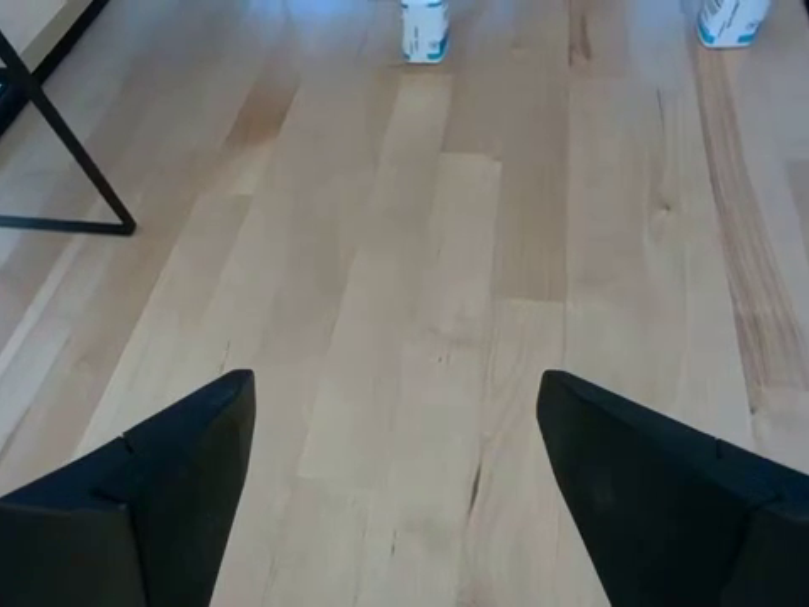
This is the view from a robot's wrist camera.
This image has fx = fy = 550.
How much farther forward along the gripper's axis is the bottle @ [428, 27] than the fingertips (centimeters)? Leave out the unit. 42
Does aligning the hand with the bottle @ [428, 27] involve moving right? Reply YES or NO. YES
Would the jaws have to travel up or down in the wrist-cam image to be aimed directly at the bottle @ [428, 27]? up
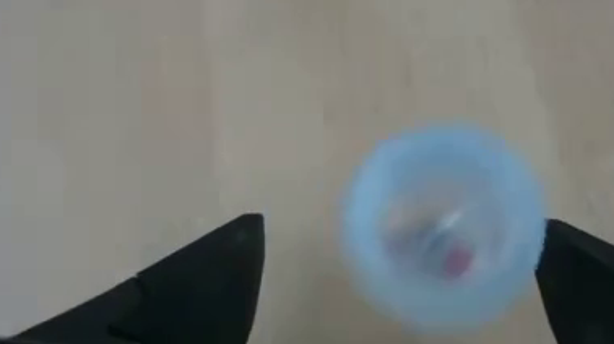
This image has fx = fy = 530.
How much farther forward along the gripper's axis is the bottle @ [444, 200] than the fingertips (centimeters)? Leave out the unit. 3
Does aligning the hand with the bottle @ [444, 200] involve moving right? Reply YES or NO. YES
